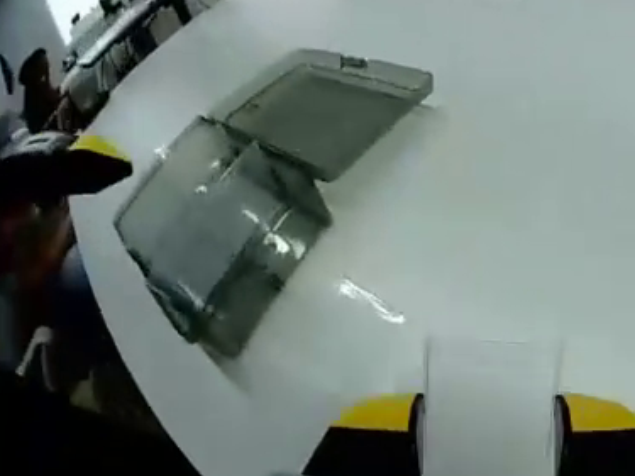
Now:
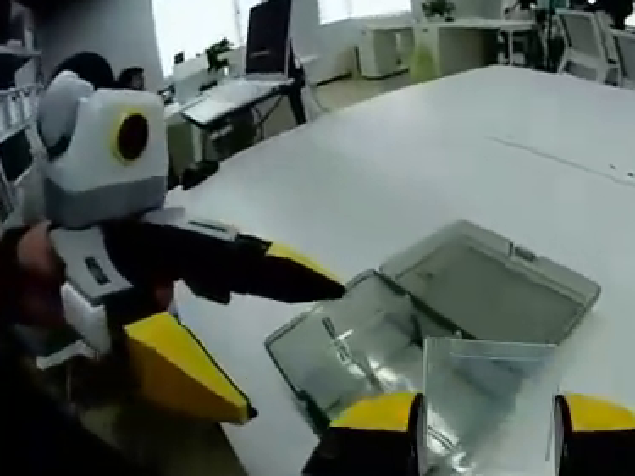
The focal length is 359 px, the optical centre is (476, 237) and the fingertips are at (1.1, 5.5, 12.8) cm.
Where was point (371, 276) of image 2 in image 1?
[201, 124]
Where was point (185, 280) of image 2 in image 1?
[34, 202]
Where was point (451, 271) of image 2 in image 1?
[282, 99]
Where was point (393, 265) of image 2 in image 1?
[224, 107]
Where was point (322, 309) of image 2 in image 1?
[159, 170]
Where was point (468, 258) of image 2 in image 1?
[308, 85]
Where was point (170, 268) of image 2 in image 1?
[10, 198]
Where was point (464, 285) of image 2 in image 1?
[300, 113]
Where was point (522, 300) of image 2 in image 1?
[358, 113]
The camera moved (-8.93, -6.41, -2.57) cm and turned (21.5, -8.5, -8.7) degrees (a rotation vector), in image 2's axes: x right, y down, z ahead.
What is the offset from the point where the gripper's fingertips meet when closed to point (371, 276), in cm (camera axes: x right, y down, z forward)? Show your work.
Match in image 1: (201, 124)
Lens distortion: too large to triangulate
Depth by eye ≈ 29.9 cm
Right of the camera ≈ -9.1 cm
Down from the camera ≈ 3.4 cm
From the fingertips = (right, down, depth) - fingertips = (-9.1, 3.4, 29.9) - (1.1, 5.5, 12.8) = (-10.2, -2.1, 17.1) cm
Would closing now pinch that exact spot? no
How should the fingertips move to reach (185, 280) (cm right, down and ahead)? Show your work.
Match in image 1: (34, 202)
Lens distortion: too large to triangulate
Depth by eye ≈ 15.5 cm
Right of the camera ≈ -16.8 cm
Down from the camera ≈ 2.5 cm
From the fingertips = (right, down, depth) - fingertips = (-16.8, 2.5, 15.5) - (1.1, 5.5, 12.8) = (-17.9, -3.0, 2.7) cm
Would closing now pinch that exact spot? no
